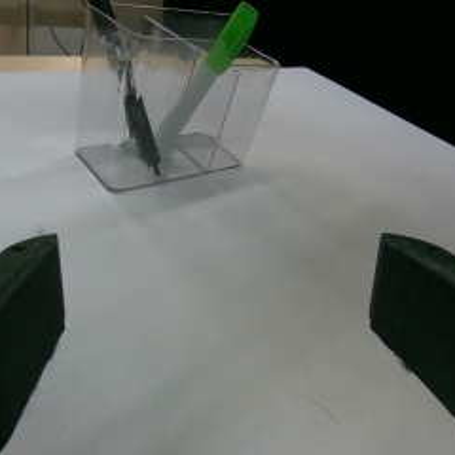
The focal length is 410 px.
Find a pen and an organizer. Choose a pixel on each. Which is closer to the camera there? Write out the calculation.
Pen: at (226, 50), depth ≈ 25.0 cm
Organizer: at (143, 59), depth ≈ 22.0 cm
Compare the depths: 22.0 < 25.0
Closer to the camera: organizer
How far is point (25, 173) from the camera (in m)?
0.263
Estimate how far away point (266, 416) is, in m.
0.171
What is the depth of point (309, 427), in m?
0.172
